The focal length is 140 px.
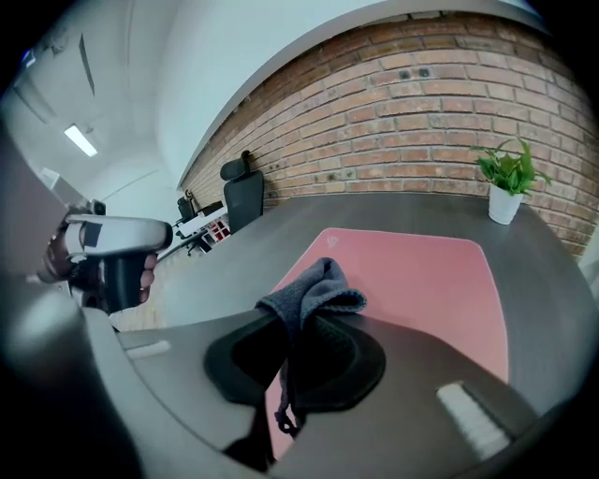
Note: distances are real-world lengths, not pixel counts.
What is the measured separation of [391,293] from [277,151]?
854mm

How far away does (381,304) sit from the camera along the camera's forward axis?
18.6cm

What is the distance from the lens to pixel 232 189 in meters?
1.017

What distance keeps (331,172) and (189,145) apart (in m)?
1.543

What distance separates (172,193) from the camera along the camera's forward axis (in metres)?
2.879

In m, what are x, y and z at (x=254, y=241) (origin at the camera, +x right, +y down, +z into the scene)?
(-0.163, 0.031, 0.498)

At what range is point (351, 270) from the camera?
26.3cm

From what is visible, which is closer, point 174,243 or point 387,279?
point 387,279

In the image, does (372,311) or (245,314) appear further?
(372,311)

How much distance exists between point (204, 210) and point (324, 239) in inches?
58.72

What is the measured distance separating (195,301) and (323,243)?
1.236ft

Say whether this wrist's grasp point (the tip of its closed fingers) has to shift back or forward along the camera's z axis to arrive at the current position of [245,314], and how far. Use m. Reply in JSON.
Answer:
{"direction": "back", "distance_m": 0.028}

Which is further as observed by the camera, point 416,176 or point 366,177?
point 366,177

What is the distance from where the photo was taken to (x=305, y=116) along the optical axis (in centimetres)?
55.0

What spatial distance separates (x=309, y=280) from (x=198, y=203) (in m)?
3.112

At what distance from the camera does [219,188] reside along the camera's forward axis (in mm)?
1476

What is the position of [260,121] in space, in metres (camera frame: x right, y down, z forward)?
(-0.228, -0.670, 0.696)

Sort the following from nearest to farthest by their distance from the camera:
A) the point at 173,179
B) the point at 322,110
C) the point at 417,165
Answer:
the point at 417,165 < the point at 322,110 < the point at 173,179

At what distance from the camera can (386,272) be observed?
0.758 feet

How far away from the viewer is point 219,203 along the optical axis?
1493 millimetres

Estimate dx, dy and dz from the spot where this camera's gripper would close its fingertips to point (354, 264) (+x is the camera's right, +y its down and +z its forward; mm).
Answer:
(121, 11, 168)

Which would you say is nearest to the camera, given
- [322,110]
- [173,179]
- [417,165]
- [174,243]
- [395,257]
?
[395,257]

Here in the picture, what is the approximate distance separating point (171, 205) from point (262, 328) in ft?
14.643

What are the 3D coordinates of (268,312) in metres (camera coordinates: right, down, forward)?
(-0.020, 0.052, 0.083)

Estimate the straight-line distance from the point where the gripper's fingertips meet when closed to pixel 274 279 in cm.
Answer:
21.2

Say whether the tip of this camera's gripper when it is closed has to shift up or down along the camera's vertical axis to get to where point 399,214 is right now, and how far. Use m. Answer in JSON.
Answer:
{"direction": "up", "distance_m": 0.109}

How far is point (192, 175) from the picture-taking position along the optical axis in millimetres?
1887
